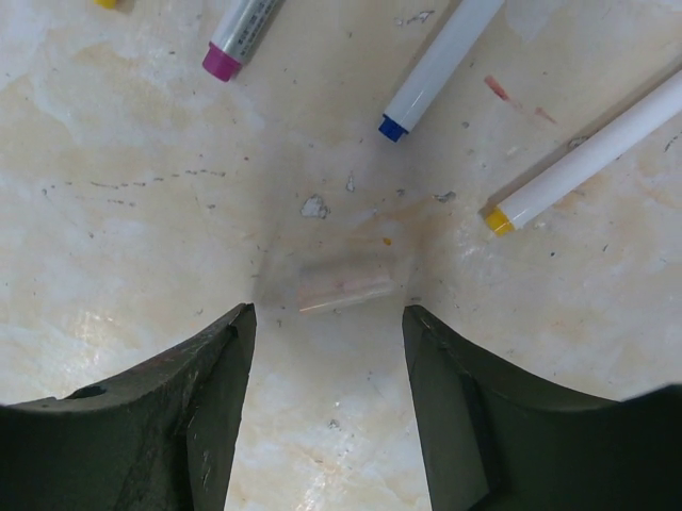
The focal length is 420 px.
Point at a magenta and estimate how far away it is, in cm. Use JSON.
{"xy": [240, 36], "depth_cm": 11.7}
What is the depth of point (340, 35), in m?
0.123
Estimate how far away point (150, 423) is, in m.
0.067
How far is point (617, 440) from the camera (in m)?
0.043
